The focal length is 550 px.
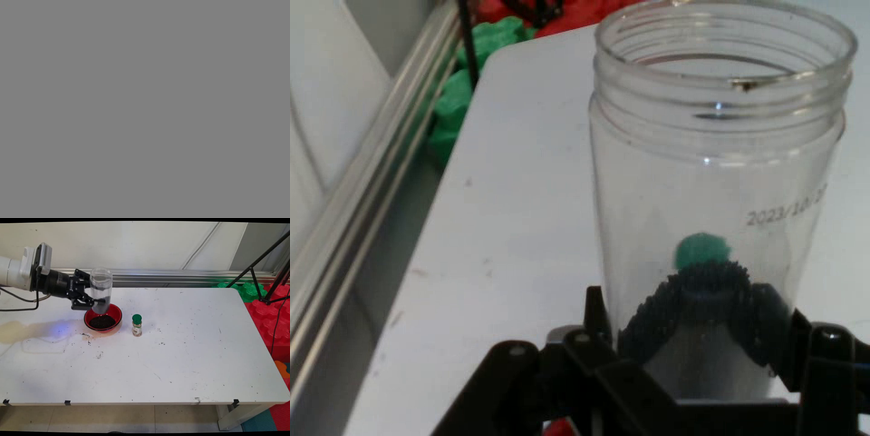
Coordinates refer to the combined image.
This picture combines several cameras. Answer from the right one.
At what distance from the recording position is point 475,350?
1.570 feet

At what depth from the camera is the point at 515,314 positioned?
1.614 feet

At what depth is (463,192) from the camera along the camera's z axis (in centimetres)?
63.6

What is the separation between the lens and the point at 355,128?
822mm

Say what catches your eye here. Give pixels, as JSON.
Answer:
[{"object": "jar", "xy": [716, 181]}]

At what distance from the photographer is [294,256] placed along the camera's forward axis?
2.177 ft

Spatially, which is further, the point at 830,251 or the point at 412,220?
the point at 412,220

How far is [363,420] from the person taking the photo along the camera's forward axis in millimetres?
466

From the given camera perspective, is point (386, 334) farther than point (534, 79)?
No

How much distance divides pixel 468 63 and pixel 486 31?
21.1cm

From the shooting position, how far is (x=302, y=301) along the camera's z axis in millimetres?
597

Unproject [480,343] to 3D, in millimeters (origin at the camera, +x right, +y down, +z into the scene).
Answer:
(-87, 110, 481)

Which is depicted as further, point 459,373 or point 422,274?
point 422,274

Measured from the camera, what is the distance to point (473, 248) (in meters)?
0.567

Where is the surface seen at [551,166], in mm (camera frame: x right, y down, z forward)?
(-33, -58, 619)

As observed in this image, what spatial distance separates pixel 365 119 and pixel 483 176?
314 mm

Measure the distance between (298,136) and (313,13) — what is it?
7.32 inches

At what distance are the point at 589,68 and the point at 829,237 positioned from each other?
40.5 cm
